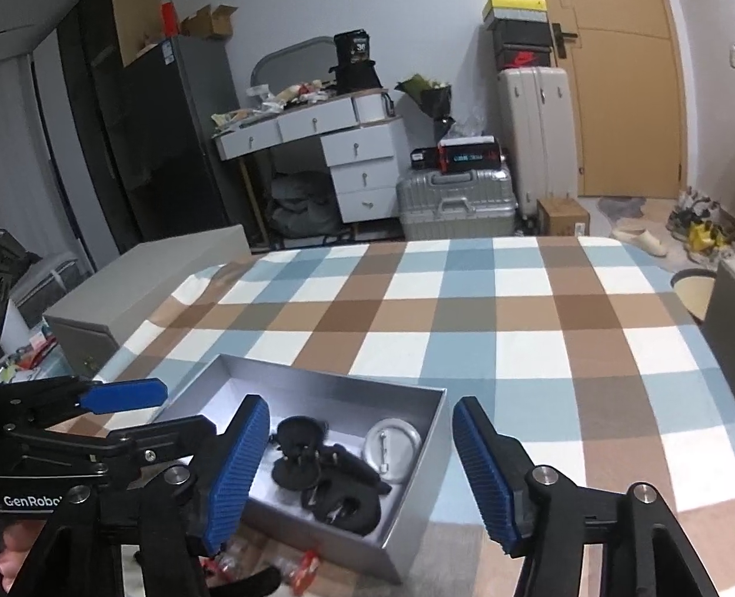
The point at [514, 573] lies at roughly 14 centimetres from the camera.
From the lens, the point at [299, 207] is about 197 centimetres away.
Of the point at [233, 383] and the point at [319, 497], the lower depth value goes to the point at [319, 497].
From where the picture was taken, the point at [507, 24] is about 115 centimetres away.
The point at [536, 275] sits 39 centimetres from the camera.
